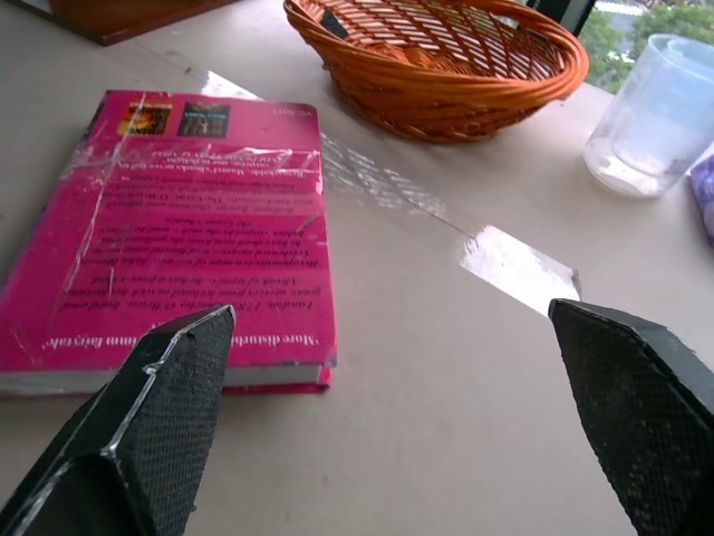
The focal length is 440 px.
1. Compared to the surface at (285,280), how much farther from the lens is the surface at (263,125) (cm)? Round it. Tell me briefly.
Approximately 9cm.
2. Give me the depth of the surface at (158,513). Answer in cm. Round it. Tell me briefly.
Maybe 6cm.
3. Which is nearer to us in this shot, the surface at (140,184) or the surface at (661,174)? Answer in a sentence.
The surface at (140,184) is in front.
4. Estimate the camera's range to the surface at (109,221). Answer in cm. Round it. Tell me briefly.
Roughly 21cm.
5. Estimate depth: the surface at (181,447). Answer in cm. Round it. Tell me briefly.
Somewhere near 7cm.
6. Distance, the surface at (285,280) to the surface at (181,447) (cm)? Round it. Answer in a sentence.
That's roughly 14cm.
